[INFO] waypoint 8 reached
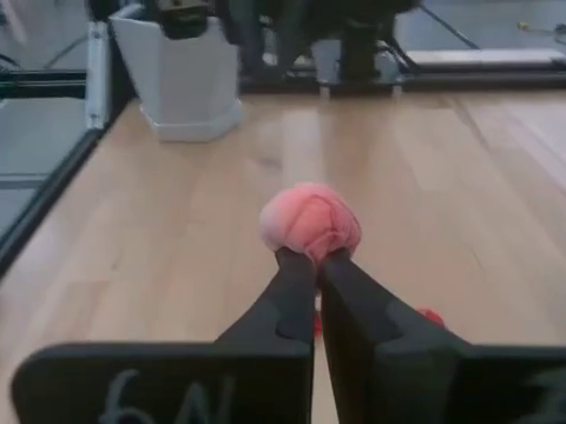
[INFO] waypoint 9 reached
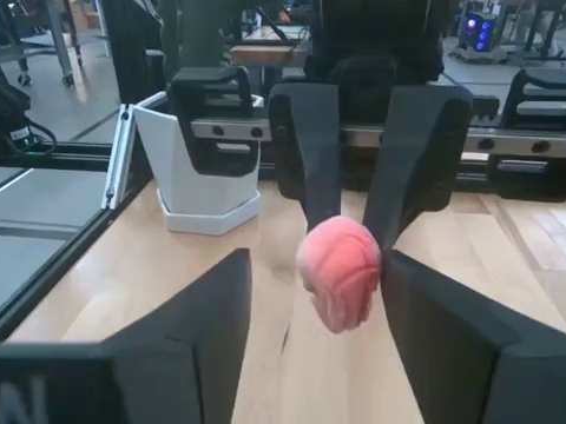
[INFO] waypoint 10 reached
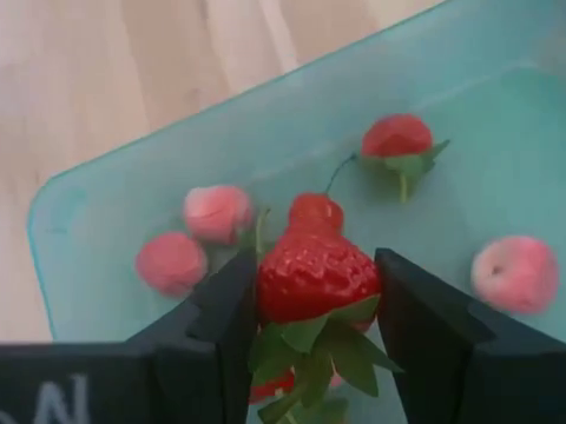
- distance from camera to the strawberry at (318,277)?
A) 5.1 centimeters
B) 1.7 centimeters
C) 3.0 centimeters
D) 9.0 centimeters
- D)
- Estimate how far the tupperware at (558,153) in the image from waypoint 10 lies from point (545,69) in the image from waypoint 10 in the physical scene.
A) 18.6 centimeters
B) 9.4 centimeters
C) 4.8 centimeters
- C)
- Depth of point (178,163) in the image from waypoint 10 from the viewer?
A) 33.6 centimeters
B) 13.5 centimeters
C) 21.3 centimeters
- C)
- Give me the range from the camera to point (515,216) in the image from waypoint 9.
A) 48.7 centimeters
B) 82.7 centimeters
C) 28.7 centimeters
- A)
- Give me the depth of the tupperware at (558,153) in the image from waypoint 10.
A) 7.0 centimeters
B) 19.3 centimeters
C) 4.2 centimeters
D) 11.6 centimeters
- B)
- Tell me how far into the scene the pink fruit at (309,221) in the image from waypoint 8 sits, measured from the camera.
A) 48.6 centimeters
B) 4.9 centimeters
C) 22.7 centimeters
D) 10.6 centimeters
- D)
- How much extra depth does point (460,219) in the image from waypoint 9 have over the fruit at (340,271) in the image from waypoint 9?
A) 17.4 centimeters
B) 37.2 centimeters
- B)
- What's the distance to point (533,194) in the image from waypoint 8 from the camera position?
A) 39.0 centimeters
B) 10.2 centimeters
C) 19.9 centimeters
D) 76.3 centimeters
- A)
